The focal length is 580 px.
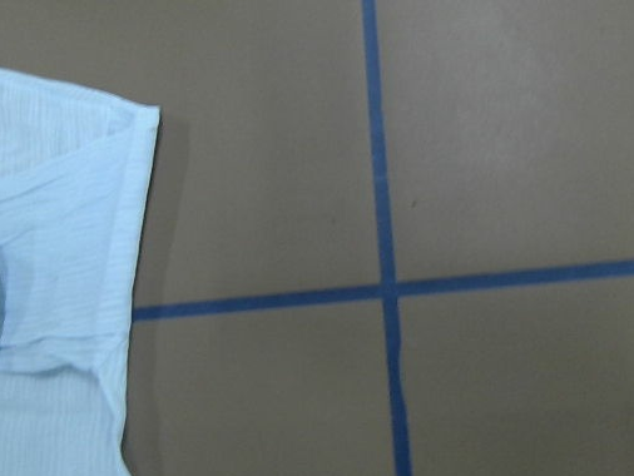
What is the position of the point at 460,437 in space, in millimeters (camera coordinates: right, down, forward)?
(83, 116, 329)

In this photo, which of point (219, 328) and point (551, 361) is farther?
point (219, 328)

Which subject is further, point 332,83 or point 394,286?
point 332,83

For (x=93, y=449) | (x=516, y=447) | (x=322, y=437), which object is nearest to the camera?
(x=516, y=447)

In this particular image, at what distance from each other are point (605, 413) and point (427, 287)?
12.2 cm

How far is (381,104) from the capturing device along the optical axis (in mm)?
405

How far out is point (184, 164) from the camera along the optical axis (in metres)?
0.429

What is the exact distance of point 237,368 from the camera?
1.224ft

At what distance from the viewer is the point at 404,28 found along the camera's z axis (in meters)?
0.418

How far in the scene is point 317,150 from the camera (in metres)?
0.406

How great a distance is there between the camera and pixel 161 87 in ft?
1.491

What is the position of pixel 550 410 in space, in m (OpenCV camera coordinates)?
(0.133, 0.098, 0.322)

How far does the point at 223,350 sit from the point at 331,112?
0.180 metres

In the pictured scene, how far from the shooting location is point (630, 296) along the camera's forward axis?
32.9 centimetres

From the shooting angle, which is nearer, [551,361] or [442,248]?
[551,361]

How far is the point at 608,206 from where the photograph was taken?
347 mm

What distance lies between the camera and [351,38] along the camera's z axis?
42.6 centimetres

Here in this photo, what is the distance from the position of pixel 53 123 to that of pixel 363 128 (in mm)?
250

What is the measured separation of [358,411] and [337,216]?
12.7 cm

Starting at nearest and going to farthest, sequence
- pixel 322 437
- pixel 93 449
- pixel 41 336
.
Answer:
pixel 322 437 → pixel 93 449 → pixel 41 336

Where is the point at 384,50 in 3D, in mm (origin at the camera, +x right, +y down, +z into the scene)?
(48, -133, 416)

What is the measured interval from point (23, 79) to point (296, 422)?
36.1 centimetres

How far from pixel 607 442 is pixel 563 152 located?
17.6 centimetres
